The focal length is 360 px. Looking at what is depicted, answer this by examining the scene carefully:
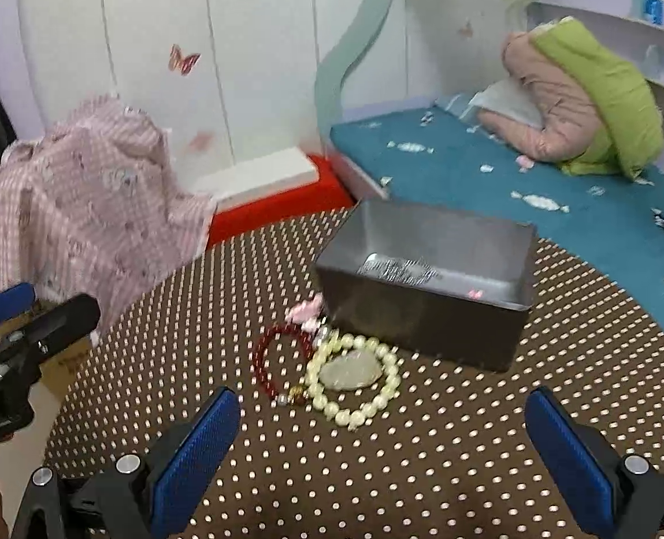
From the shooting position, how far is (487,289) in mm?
280

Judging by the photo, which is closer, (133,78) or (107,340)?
(107,340)

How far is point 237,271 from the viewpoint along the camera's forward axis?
354 millimetres

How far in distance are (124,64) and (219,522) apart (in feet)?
4.735

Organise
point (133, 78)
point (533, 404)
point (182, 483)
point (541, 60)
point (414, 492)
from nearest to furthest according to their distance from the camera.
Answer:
1. point (182, 483)
2. point (533, 404)
3. point (414, 492)
4. point (541, 60)
5. point (133, 78)

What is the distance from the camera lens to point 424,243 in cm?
30.0

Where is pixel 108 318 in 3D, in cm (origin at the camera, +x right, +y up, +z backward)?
(-53.0, -10.3, -71.5)

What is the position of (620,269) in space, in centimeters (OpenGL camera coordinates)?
(66.5, 1.2, -63.1)

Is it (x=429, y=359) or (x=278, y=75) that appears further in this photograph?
(x=278, y=75)

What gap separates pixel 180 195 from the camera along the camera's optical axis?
1.195 m

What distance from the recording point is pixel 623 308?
0.239 meters

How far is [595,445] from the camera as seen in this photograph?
6.1 cm

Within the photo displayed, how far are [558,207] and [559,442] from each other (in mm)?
982

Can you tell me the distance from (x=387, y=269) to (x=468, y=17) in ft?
5.295

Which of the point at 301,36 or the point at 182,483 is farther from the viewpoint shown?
the point at 301,36

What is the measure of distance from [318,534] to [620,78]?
4.570 feet

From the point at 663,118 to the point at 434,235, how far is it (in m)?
1.498

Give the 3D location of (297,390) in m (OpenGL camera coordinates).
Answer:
(-0.026, -0.084, -0.240)

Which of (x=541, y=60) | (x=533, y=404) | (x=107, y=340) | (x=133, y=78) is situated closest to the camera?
(x=533, y=404)

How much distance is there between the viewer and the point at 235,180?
50.43 inches

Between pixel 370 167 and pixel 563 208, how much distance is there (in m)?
0.619

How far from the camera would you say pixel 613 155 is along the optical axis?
881mm

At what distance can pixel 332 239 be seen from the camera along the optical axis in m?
0.256
